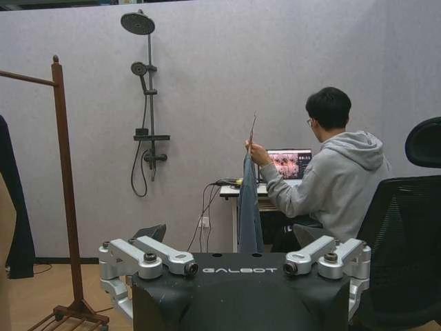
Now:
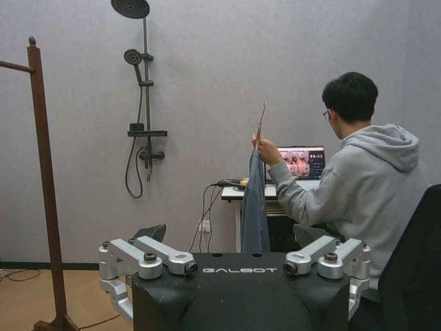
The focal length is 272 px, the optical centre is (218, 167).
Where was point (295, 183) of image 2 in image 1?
[282, 180]
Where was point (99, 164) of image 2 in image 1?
[107, 166]
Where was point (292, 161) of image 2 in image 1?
[283, 162]
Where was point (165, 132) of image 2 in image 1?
[168, 137]
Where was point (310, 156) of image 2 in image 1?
[299, 157]
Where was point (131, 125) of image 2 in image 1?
[136, 130]
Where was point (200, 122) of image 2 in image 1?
[199, 127]
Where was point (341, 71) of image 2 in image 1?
[325, 82]
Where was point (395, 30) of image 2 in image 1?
[373, 45]
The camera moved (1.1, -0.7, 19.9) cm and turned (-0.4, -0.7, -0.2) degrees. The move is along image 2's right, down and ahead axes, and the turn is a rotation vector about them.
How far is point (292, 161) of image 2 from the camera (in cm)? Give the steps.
Match in image 1: (283, 162)
Lens distortion: small
Corrected for the turn = (283, 162) rotated by (0.4, 0.7, 0.2) degrees = (287, 160)
Disparity in x = 287 - 292 = -5 px, too small to triangulate
Depth ≈ 179.3 cm
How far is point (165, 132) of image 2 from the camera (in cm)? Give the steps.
Match in image 1: (168, 137)
Lens distortion: small
Corrected for the turn = (168, 137) rotated by (0.4, 0.7, 0.2) degrees = (171, 135)
Disparity in x = 171 - 165 = 6 px, too small to triangulate
Depth ≈ 196.6 cm
